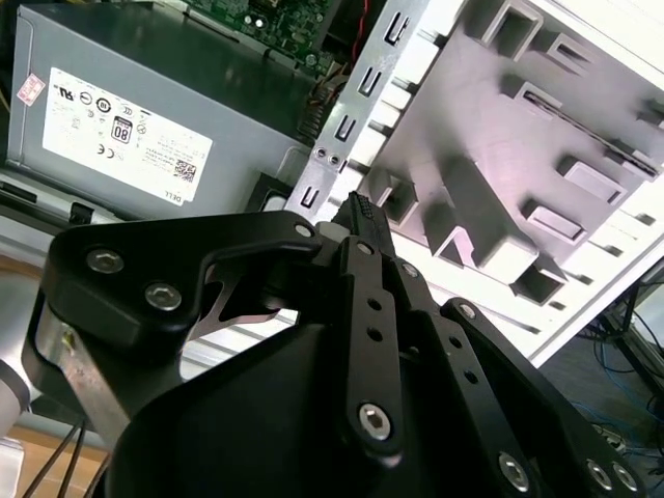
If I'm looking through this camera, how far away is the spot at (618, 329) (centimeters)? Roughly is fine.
111 cm

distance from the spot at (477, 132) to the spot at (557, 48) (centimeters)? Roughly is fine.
8 cm

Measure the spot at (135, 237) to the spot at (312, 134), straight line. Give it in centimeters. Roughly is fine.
14 cm

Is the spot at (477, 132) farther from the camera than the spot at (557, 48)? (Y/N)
Y

